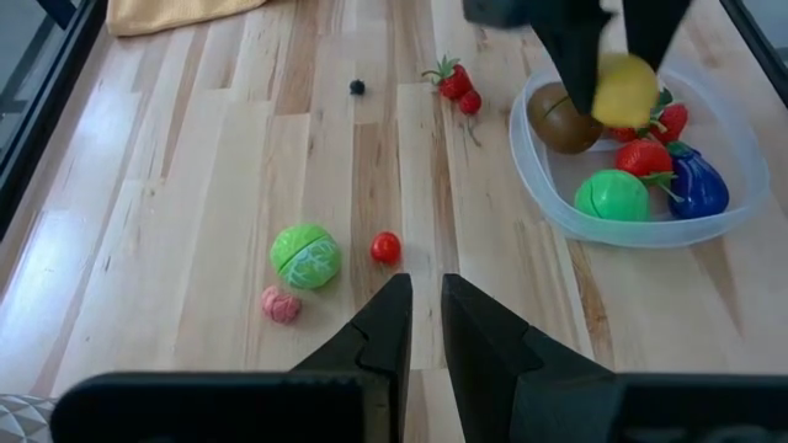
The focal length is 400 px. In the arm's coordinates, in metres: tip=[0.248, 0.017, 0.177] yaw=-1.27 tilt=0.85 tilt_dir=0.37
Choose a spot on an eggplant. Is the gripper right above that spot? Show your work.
Eggplant: pixel (698, 188)
Going straight down, the gripper lands at: (435, 383)
Error right in the image ≈ 0.199 m
Error up in the image ≈ 0.129 m
Image right, in the arm's axes = (cos(yaw), sin(yaw)) = (cos(-1.27), sin(-1.27)) = (0.296, -0.955)
Image up, in the arm's axes = (-sin(yaw), cos(yaw)) = (0.955, 0.296)
Move = error right · image right + error up · image up = 0.199 · (0.296, -0.955) + 0.129 · (0.955, 0.296) = (0.182, -0.152) m
Goal = tip + move = (0.248, 0.017) + (0.182, -0.152) = (0.430, -0.135) m
Length of the move = √(0.182² + (-0.152)²) = 0.237 m
Lined up (within 0.02 m)? 0.237 ≥ 0.02, so no
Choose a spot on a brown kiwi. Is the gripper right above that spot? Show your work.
Brown kiwi: pixel (568, 129)
Going straight down, the gripper lands at: (435, 383)
Error right in the image ≈ 0.112 m
Error up in the image ≈ 0.183 m
Image right, in the arm's axes = (cos(yaw), sin(yaw)) = (cos(-1.27), sin(-1.27)) = (0.296, -0.955)
Image up, in the arm's axes = (-sin(yaw), cos(yaw)) = (0.955, 0.296)
Move = error right · image right + error up · image up = 0.112 · (0.296, -0.955) + 0.183 · (0.955, 0.296) = (0.208, -0.053) m
Goal = tip + move = (0.248, 0.017) + (0.208, -0.053) = (0.456, -0.036) m
Length of the move = √(0.208² + (-0.053)²) = 0.215 m
Lined up (within 0.02 m)? 0.215 ≥ 0.02, so no
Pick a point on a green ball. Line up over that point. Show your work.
Green ball: pixel (304, 250)
Going straight down, the gripper lands at: (435, 383)
Error right in the image ≈ -0.088 m
Error up in the image ≈ 0.083 m
Image right, in the arm's axes = (cos(yaw), sin(yaw)) = (cos(-1.27), sin(-1.27)) = (0.296, -0.955)
Image up, in the arm's axes = (-sin(yaw), cos(yaw)) = (0.955, 0.296)
Move = error right · image right + error up · image up = -0.088 · (0.296, -0.955) + 0.083 · (0.955, 0.296) = (0.053, 0.109) m
Goal = tip + move = (0.248, 0.017) + (0.053, 0.109) = (0.301, 0.126) m
Length of the move = √(0.053² + 0.109²) = 0.121 m
Lined up before moving (within 0.02 m)? 0.121 ≥ 0.02, so no
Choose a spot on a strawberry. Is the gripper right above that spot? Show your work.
Strawberry: pixel (450, 78)
Going straight down, the gripper lands at: (435, 383)
Error right in the image ≈ 0.024 m
Error up in the image ≈ 0.267 m
Image right, in the arm's axes = (cos(yaw), sin(yaw)) = (cos(-1.27), sin(-1.27)) = (0.296, -0.955)
Image up, in the arm's axes = (-sin(yaw), cos(yaw)) = (0.955, 0.296)
Move = error right · image right + error up · image up = 0.024 · (0.296, -0.955) + 0.267 · (0.955, 0.296) = (0.262, 0.056) m
Goal = tip + move = (0.248, 0.017) + (0.262, 0.056) = (0.510, 0.073) m
Length of the move = √(0.262² + 0.056²) = 0.268 m
Lined up (within 0.02 m)? 0.268 ≥ 0.02, so no
